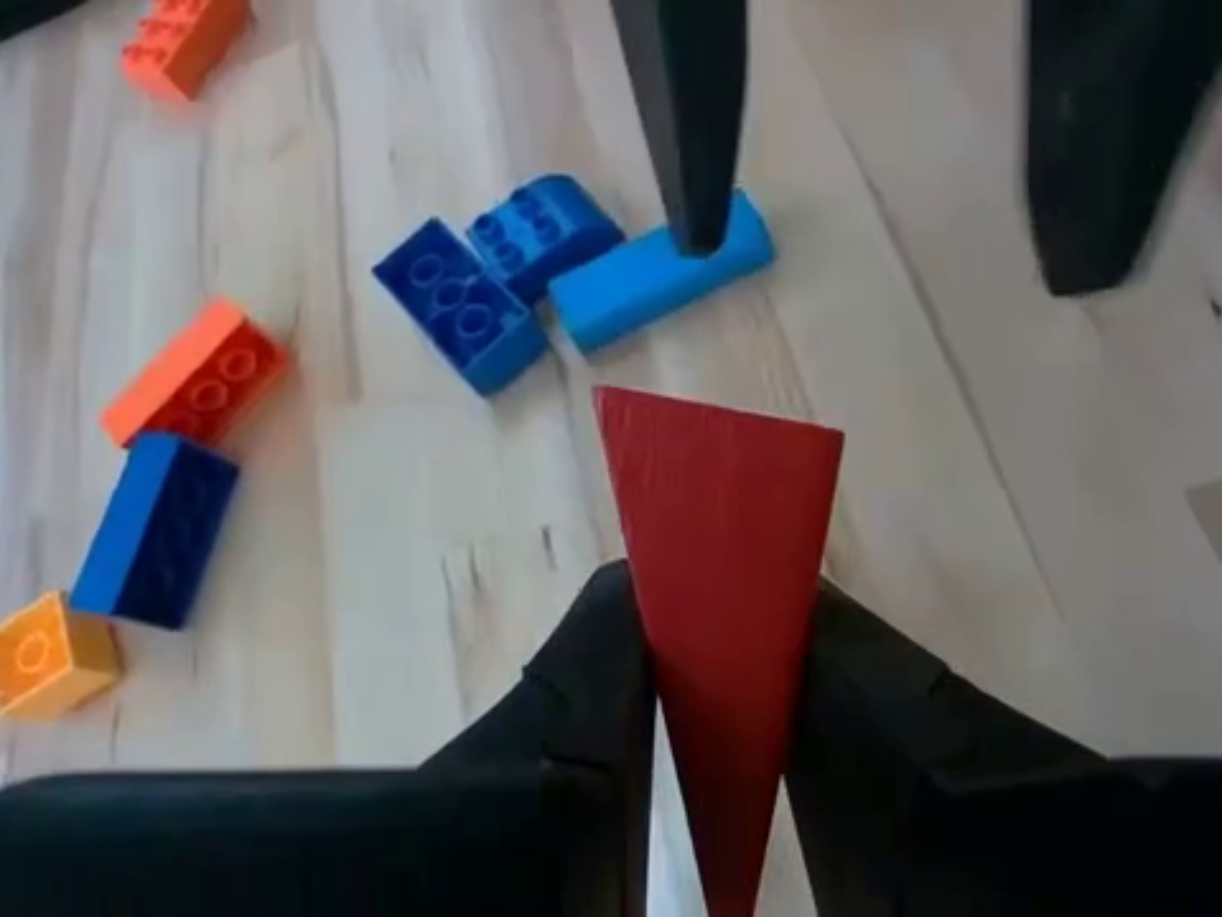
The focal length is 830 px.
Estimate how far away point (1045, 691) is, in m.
0.216
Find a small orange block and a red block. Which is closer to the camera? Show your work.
Small orange block: at (194, 390), depth ≈ 30.1 cm
Red block: at (719, 472), depth ≈ 8.3 cm
Compare the depths: 8.3 < 30.1
Closer: red block
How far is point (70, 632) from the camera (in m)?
0.279
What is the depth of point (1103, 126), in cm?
8.9
